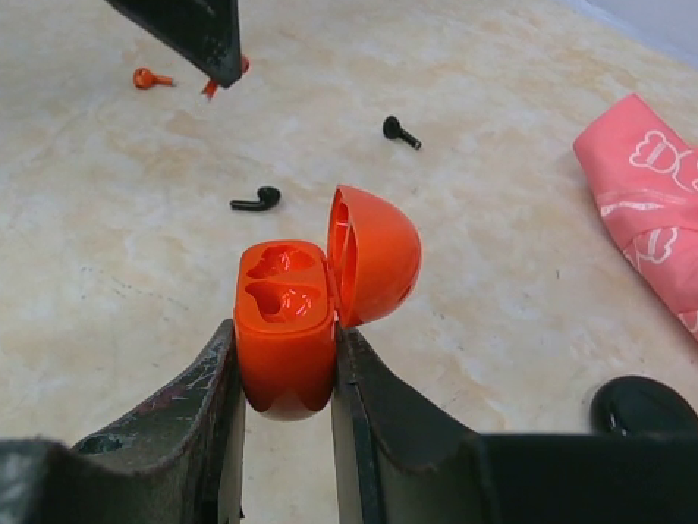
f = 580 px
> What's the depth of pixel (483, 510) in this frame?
0.040 m
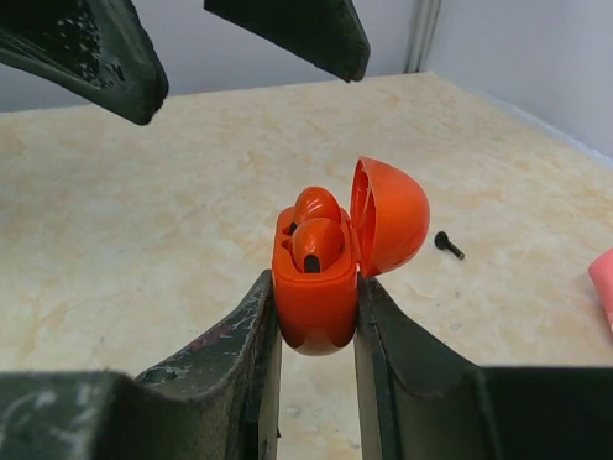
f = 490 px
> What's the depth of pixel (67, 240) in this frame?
0.424 m
